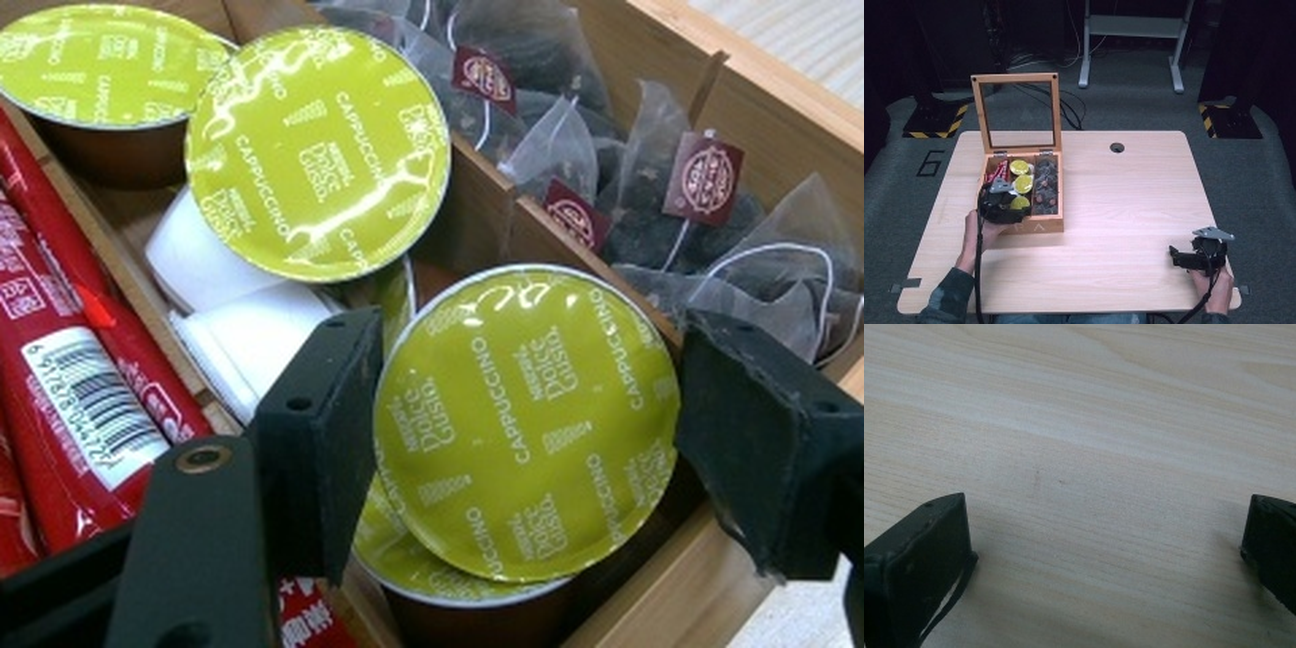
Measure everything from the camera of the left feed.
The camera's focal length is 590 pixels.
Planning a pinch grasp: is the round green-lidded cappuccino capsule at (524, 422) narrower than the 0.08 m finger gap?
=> Yes
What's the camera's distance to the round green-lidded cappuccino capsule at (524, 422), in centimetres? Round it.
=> 9 cm
